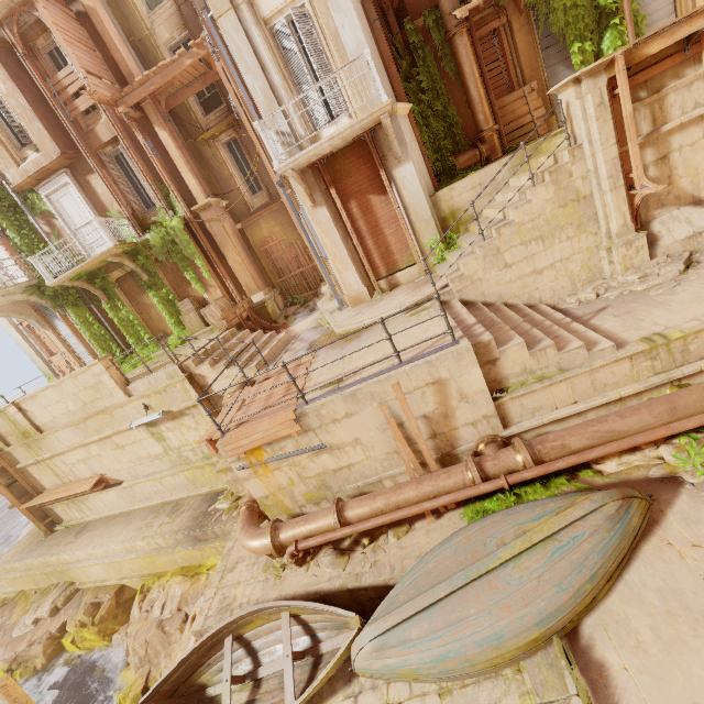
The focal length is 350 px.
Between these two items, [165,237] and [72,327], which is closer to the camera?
[165,237]

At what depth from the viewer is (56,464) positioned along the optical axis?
14227 mm

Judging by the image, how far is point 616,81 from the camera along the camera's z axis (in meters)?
7.22

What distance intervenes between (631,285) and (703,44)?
466 centimetres

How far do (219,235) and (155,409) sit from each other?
7.53 m

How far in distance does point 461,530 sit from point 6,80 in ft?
67.8

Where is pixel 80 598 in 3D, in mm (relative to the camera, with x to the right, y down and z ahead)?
(-10116, 9213, 13133)

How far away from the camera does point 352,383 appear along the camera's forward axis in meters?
6.73

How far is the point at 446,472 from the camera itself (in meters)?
6.60

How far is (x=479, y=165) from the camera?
1126 cm

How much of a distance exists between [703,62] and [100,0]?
18949 mm

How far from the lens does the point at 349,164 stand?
10359 millimetres

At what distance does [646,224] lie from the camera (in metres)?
8.19

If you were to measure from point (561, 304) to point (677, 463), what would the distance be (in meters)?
4.17

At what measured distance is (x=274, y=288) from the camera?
1714 cm

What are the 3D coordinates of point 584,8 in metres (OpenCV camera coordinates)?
(6.93, -10.25, 10.49)

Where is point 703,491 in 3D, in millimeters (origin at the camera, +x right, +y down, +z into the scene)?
(5425, 2148, 5434)

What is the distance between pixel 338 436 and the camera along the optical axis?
6.99 m

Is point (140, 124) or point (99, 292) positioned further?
point (99, 292)

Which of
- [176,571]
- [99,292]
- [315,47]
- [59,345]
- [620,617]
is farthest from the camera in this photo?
[59,345]

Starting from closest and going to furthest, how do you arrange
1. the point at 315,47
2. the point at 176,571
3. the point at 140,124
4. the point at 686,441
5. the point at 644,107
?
the point at 686,441, the point at 644,107, the point at 315,47, the point at 176,571, the point at 140,124

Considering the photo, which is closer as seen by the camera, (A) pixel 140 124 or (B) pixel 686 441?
(B) pixel 686 441

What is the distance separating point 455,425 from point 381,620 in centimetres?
340
